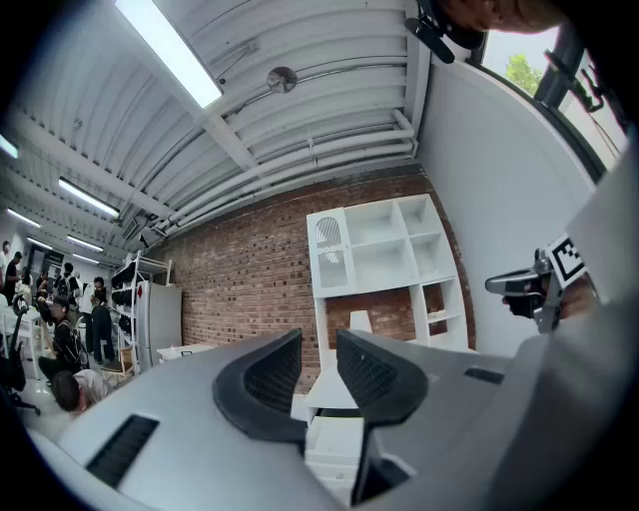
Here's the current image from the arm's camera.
The distance from the camera to the point at 334,299 is 1.29 metres.
From the viewpoint of this photo, the point at 387,227 is 1.29 metres away.
Comparing the point at 380,295 with the point at 419,184, the nearer to the camera is the point at 380,295.
The direct distance between the point at 419,184 and the point at 328,225 works out to 1.20 metres.
The distance between the camera and the point at 307,339 comes out to 1.25 metres.
The point at 328,225 is at a depth of 1.15 metres.
From the lens, the point at 266,122 is about 1.26 metres away.
